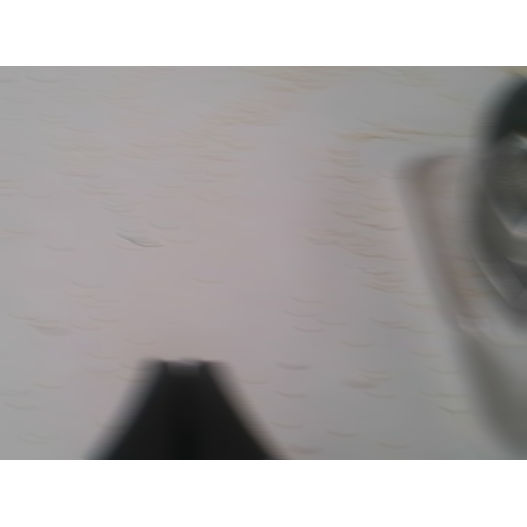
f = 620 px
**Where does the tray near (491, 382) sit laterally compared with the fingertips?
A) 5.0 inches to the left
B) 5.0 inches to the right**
B

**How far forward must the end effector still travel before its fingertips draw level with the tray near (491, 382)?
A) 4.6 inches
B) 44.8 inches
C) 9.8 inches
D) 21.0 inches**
A

